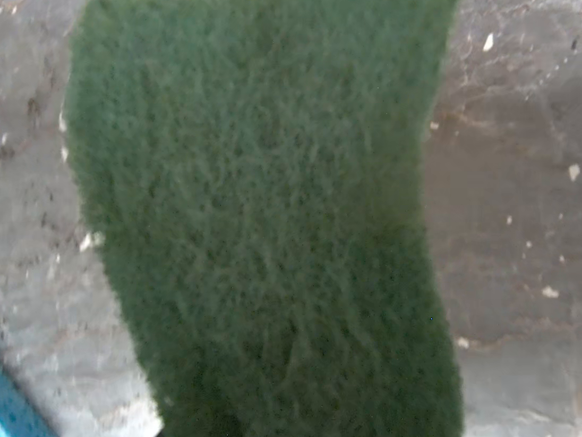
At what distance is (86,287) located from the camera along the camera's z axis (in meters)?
0.163

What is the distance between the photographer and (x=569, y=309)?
0.140 m

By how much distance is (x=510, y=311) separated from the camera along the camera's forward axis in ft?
0.468

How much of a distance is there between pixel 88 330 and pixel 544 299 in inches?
7.67

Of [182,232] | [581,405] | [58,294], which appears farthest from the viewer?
[58,294]

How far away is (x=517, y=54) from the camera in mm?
148

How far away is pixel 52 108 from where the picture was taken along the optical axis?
0.170 meters

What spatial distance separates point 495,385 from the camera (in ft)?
0.466

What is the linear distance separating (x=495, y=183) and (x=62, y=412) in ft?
0.683

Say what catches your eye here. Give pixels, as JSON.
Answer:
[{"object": "dark green scourer", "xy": [263, 176]}]

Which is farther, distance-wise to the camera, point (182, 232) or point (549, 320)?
point (549, 320)

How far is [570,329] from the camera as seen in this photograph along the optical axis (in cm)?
14.0

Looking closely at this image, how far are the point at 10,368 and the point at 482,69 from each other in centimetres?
24.1

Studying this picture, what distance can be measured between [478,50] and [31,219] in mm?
211

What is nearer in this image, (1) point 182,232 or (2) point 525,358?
(1) point 182,232

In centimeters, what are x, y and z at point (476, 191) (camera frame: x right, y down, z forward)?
(7.8, -1.1, 14.7)

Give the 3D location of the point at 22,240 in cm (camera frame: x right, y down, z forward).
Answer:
(-12.1, 0.9, 16.8)

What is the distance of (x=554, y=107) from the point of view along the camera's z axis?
0.145 metres
